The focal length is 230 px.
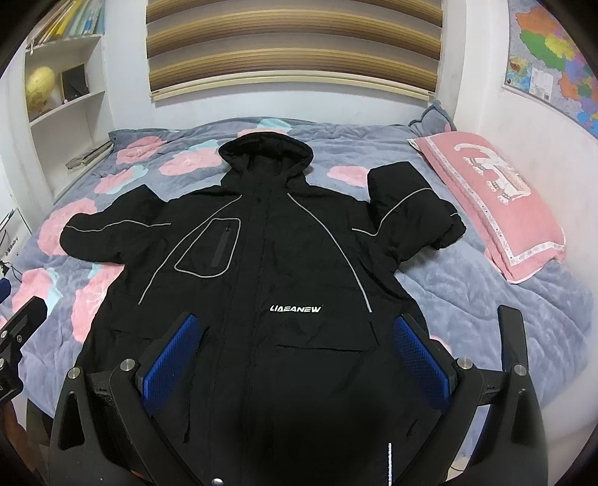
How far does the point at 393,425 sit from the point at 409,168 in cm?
47.8

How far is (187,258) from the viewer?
15.72 inches

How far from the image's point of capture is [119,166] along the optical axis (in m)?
0.76

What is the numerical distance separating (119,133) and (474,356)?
5.328ft

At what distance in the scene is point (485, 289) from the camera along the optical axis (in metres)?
0.36

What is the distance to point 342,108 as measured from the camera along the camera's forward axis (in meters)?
0.92

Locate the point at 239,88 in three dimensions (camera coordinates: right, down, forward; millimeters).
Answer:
(-261, -721, 838)

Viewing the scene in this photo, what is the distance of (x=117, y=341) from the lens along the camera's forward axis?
255 millimetres

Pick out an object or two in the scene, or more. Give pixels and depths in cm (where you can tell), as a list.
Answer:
- window blind (295, 49)
- bed (493, 326)
- pink pillow (493, 206): 45.4 cm

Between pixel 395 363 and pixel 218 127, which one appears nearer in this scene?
pixel 395 363

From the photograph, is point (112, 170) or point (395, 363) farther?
point (112, 170)

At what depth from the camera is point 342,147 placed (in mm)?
803

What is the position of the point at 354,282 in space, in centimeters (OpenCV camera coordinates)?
(9.3, 5.4, 36.7)

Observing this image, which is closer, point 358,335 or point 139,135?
point 358,335

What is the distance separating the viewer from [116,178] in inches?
26.85

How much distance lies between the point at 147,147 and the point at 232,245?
0.89 metres

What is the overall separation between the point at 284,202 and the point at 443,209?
34.7 cm

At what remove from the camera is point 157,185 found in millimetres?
612
